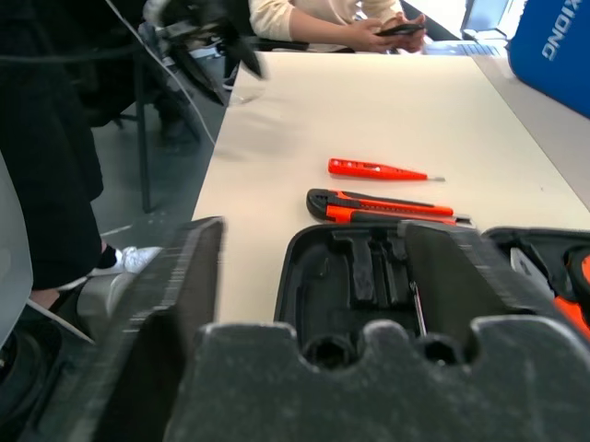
please estimate depth for the seated person at column 341, row 18
Measure in mm. Answer: 929 mm
please estimate depth for the spot at pixel column 576, row 108
Measure in mm. Answer: 485 mm
please estimate depth for the spot at pixel column 314, row 282
Measure in mm. Answer: 283 mm
please estimate depth for the spot at pixel column 151, row 301
Measure in mm. Answer: 64 mm
please estimate depth for the spot at pixel column 177, row 44
Measure in mm. Answer: 361 mm
please estimate depth for the spot at pixel column 452, row 238
Measure in mm. Answer: 78 mm
